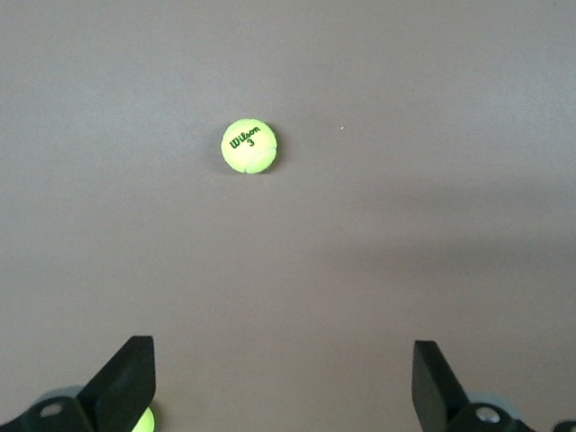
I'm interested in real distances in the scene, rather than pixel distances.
* **distance pixel (550, 374) to pixel (353, 206):** 38.0 centimetres
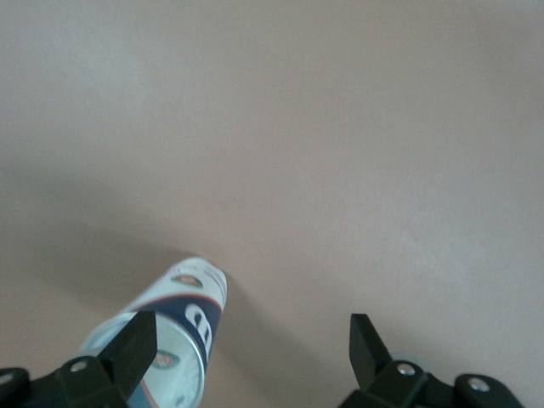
* **distance pixel (454, 94) to pixel (448, 200):** 13.3 centimetres
